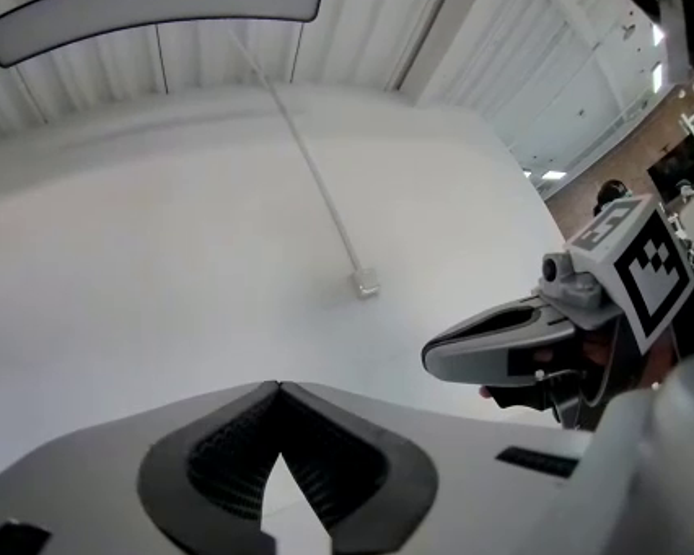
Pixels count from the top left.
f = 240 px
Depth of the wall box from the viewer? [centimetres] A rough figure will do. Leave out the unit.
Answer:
83
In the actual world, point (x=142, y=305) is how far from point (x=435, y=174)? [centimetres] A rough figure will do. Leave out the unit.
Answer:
144
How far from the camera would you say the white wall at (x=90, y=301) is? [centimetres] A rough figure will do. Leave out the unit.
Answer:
48
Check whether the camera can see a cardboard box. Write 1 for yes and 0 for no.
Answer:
0
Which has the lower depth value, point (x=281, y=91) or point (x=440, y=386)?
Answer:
point (x=440, y=386)
